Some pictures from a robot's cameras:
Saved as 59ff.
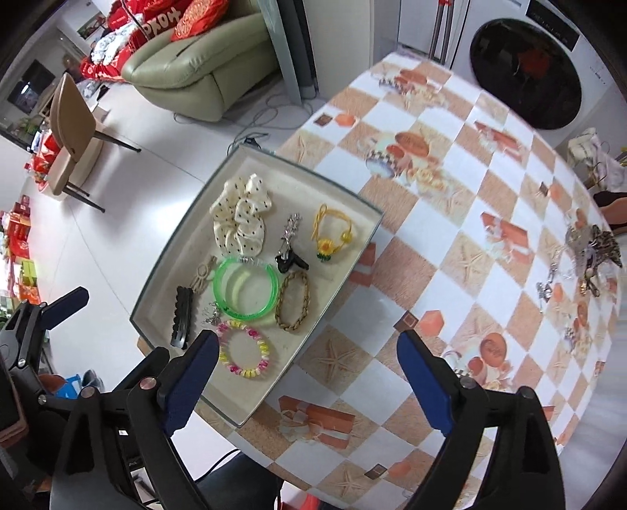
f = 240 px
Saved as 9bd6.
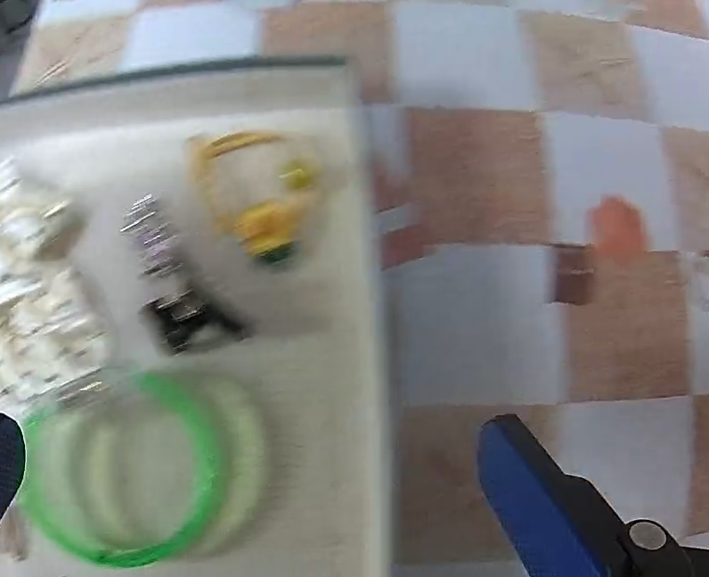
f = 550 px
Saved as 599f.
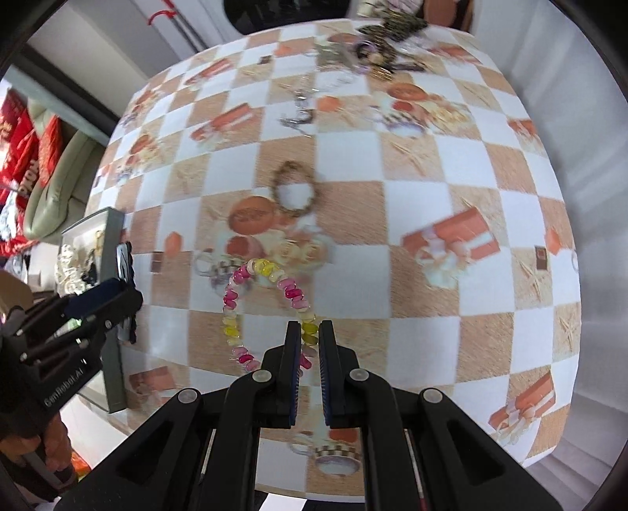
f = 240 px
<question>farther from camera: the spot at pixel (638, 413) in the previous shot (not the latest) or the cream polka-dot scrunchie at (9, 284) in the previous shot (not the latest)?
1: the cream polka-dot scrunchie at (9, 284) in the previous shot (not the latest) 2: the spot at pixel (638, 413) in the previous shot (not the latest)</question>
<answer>2: the spot at pixel (638, 413) in the previous shot (not the latest)</answer>
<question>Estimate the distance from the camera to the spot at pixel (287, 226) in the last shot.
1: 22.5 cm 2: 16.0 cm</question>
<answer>1: 22.5 cm</answer>
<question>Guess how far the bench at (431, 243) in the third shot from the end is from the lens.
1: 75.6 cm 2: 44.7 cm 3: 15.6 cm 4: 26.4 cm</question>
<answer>4: 26.4 cm</answer>
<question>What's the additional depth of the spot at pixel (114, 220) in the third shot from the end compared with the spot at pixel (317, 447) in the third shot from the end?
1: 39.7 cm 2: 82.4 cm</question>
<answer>2: 82.4 cm</answer>
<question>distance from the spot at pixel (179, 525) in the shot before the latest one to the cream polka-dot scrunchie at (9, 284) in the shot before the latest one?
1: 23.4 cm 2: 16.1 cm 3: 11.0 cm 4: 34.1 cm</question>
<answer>3: 11.0 cm</answer>
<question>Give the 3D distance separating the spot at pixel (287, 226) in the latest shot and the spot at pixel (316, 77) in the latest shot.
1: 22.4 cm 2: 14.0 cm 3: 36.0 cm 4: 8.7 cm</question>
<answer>1: 22.4 cm</answer>
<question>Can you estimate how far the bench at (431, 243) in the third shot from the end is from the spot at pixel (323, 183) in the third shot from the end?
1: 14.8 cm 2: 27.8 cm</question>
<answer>1: 14.8 cm</answer>
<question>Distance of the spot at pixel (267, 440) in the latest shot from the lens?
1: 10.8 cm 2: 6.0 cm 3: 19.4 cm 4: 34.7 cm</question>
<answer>3: 19.4 cm</answer>
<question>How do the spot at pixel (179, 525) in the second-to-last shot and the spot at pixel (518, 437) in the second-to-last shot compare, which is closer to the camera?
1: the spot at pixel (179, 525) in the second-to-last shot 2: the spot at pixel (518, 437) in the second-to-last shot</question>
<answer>2: the spot at pixel (518, 437) in the second-to-last shot</answer>
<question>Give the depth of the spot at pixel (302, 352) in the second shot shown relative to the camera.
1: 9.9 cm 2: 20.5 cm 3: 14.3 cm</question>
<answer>2: 20.5 cm</answer>
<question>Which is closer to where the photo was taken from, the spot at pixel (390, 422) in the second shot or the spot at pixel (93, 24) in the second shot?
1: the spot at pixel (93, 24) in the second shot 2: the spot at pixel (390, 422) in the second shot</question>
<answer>2: the spot at pixel (390, 422) in the second shot</answer>
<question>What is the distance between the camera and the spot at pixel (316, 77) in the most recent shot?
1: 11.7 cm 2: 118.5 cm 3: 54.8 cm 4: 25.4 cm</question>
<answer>4: 25.4 cm</answer>
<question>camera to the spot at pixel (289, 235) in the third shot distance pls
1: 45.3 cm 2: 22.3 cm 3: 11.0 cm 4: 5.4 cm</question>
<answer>2: 22.3 cm</answer>
